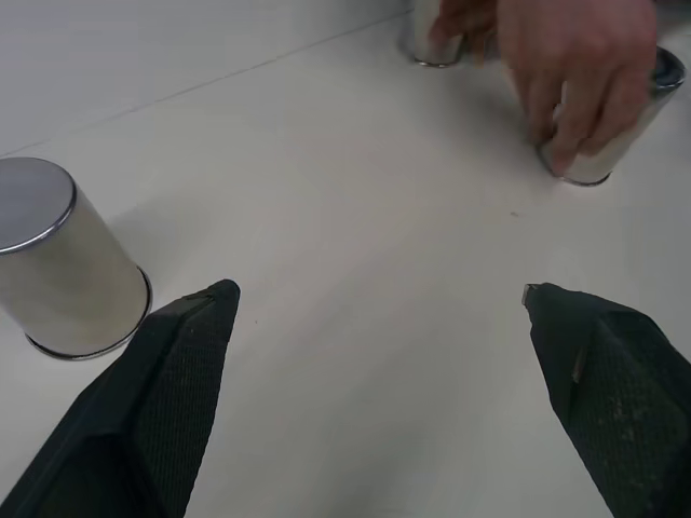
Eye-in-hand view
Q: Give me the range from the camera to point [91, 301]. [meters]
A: 0.170
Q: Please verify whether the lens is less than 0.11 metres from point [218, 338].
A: yep
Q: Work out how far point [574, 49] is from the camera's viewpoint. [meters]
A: 0.224
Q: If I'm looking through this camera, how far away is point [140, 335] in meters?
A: 0.070
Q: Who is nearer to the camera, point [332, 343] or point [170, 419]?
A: point [170, 419]
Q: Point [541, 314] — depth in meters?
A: 0.092
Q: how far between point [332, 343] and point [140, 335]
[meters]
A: 0.142
